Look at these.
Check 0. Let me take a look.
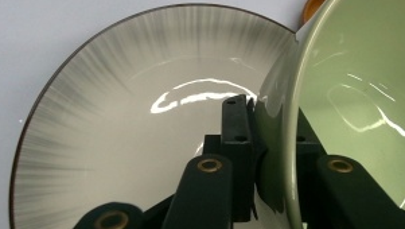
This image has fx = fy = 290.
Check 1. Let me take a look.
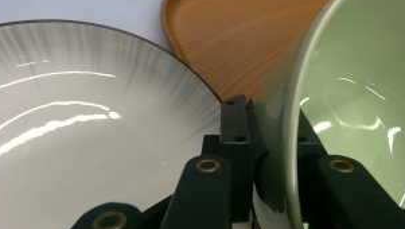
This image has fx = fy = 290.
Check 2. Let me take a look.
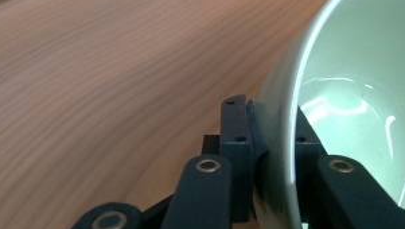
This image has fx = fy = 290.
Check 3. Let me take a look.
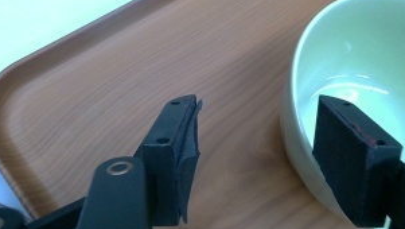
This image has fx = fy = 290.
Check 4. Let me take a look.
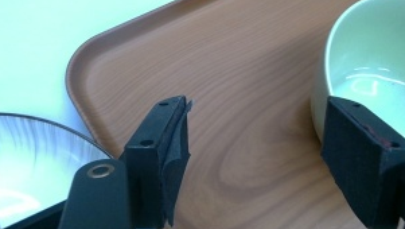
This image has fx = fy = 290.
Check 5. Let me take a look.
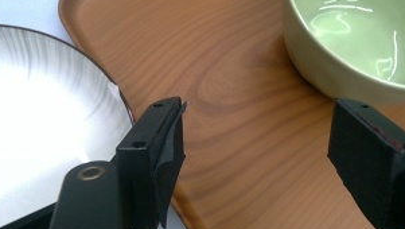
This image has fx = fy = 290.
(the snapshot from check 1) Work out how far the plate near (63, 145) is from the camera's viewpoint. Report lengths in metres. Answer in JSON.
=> {"value_m": 0.160}
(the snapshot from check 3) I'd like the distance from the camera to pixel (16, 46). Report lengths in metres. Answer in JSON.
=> {"value_m": 0.176}
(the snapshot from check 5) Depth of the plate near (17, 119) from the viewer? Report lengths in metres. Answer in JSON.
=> {"value_m": 0.178}
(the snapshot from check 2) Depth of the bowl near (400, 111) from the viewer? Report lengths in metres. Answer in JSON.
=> {"value_m": 0.158}
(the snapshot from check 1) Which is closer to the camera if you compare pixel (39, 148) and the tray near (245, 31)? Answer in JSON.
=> {"value": "pixel (39, 148)"}
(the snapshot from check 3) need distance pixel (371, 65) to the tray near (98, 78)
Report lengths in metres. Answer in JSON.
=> {"value_m": 0.166}
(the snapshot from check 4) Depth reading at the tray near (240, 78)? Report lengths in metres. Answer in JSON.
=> {"value_m": 0.204}
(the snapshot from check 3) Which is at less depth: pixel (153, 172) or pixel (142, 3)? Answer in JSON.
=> {"value": "pixel (153, 172)"}
